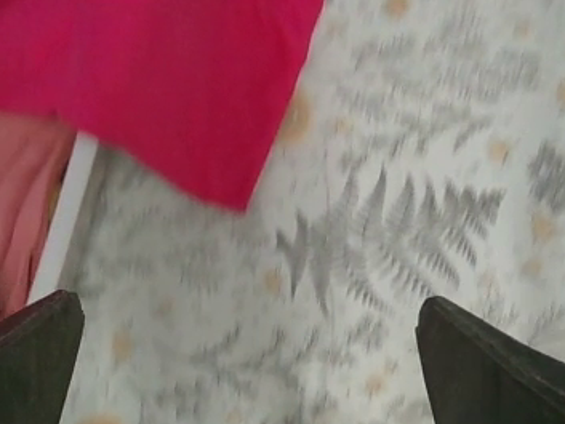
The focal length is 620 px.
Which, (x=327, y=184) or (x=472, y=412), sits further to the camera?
(x=327, y=184)

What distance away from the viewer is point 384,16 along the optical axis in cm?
46.5

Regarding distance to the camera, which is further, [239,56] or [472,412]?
[239,56]

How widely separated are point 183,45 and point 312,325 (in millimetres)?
202

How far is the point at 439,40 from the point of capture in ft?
1.494

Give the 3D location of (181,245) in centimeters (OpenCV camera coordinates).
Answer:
(-7.3, 2.4, 44.4)

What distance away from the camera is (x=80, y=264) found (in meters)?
0.451

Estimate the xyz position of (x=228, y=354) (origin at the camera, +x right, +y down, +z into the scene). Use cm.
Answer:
(-3.8, 9.8, 42.4)

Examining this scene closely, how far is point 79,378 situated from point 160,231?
0.119 meters

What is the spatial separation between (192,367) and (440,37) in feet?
0.963

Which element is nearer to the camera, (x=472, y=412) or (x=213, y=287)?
(x=472, y=412)

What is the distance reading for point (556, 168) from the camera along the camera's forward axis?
0.425 m

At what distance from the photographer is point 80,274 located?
0.449 metres

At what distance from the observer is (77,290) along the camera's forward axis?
0.446 meters

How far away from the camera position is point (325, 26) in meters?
0.469

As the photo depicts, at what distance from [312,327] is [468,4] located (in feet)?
0.848

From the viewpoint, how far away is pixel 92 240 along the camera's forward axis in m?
0.454

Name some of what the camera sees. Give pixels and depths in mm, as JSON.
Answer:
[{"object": "rack", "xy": [69, 221], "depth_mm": 349}]
